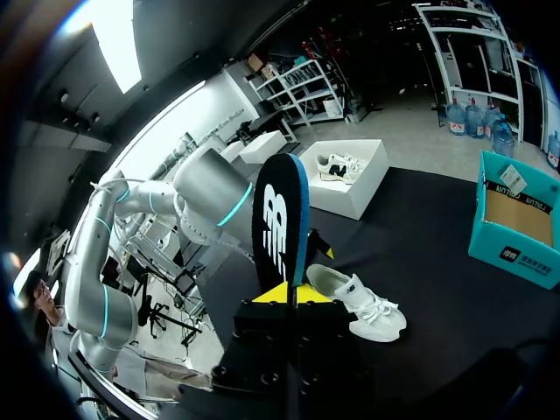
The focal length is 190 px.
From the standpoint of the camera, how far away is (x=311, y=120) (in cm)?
375.5

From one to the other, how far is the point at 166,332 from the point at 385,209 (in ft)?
10.035

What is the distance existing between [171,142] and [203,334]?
4.040m

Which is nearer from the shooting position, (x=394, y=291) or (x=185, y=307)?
(x=394, y=291)

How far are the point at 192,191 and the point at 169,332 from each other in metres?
2.819

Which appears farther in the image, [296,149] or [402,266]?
[296,149]

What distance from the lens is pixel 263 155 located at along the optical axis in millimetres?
1455

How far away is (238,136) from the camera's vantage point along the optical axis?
3.453m

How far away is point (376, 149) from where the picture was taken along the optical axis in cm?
58.7

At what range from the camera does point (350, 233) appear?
60.3 cm

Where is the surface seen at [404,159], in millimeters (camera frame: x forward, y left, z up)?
(1744, -1265, 632)

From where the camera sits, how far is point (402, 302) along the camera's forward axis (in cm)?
36.9

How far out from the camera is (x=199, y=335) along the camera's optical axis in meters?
1.543

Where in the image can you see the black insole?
[276, 219]

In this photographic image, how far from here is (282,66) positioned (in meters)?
2.806

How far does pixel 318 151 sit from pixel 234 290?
75.2 centimetres

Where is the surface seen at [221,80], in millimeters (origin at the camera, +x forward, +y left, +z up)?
(3621, 1890, 3582)

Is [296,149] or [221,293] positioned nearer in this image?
[221,293]
